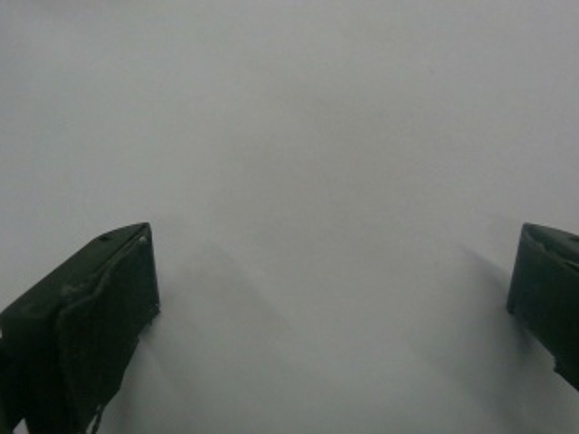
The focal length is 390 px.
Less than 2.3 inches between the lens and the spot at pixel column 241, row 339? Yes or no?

no

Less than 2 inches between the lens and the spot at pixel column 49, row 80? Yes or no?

no

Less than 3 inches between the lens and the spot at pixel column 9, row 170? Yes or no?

no

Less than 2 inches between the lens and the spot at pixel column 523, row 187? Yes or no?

no

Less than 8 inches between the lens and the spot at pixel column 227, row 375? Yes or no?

yes

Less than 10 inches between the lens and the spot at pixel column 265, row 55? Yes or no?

yes

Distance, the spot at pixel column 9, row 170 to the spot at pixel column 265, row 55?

3.8 inches

